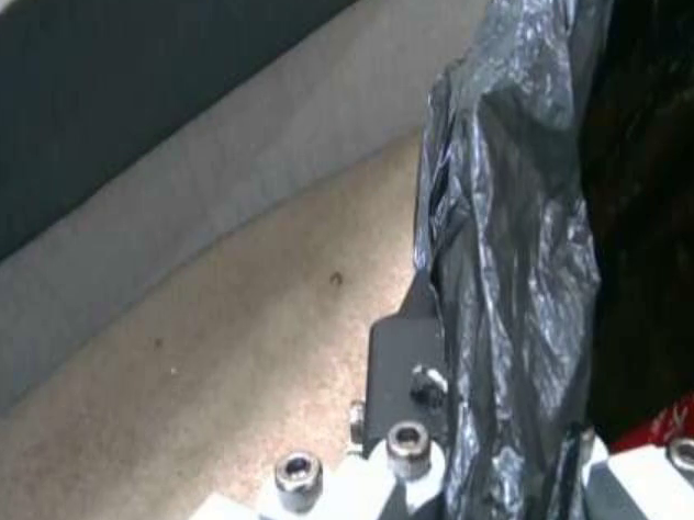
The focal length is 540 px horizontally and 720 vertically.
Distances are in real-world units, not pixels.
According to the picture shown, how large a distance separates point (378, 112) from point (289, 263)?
0.595ft

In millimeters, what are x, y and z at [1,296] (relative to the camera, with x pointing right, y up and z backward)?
(-330, -28, -528)

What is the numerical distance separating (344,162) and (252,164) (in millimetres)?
123

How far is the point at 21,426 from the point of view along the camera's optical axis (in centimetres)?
57.6

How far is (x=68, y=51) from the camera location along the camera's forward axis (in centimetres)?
37.4

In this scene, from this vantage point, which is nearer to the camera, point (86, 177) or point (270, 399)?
point (86, 177)

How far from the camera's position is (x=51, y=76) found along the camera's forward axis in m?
0.374

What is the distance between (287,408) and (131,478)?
15.9cm

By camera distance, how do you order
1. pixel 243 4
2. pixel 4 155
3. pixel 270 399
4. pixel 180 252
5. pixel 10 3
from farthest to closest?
pixel 180 252, pixel 270 399, pixel 243 4, pixel 4 155, pixel 10 3

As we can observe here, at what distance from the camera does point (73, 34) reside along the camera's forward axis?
0.370 m

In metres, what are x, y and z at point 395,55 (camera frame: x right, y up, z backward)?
(0.059, 0.180, -0.643)

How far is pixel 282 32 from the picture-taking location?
0.508 m

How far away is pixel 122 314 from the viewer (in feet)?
2.085

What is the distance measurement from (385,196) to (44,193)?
37.3 cm

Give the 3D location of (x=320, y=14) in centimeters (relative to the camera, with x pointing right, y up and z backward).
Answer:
(-2.5, 17.7, -53.2)

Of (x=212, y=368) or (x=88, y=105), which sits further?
(x=212, y=368)

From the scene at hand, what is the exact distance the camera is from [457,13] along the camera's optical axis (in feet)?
2.130

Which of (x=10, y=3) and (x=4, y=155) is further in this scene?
(x=4, y=155)

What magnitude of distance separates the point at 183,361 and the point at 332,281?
0.575ft

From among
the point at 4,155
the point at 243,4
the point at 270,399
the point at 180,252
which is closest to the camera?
the point at 4,155

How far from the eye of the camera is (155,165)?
57.4 centimetres

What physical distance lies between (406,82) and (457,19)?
0.082 meters

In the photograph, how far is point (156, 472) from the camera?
519 millimetres
